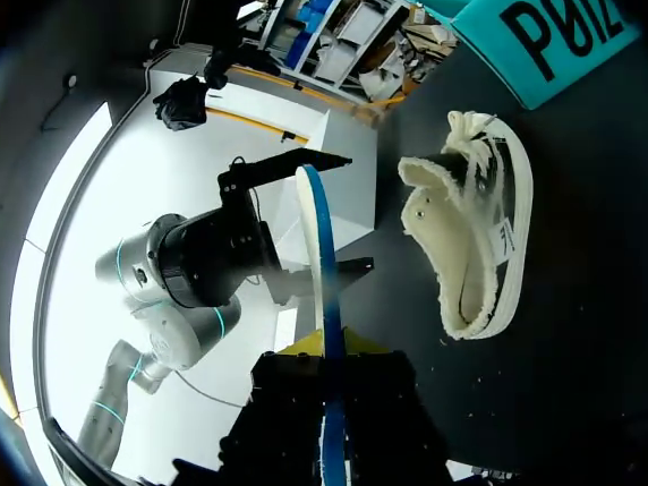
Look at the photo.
I'm trying to tell which is farther from the camera, pixel (371,104) or pixel (276,330). pixel (371,104)
I'm trying to tell which is farther from the camera, pixel (468,320) or pixel (489,82). pixel (489,82)
I'm trying to tell which is farther from the camera, pixel (424,93) or pixel (359,78). pixel (359,78)
Range to pixel (476,417), in inches? 6.4
Distance, pixel (359,78) to pixel (424,93), in inches? 85.2
Find the real distance, not the image one, between pixel (371,104) and pixel (476,417). In inches, please. 89.5
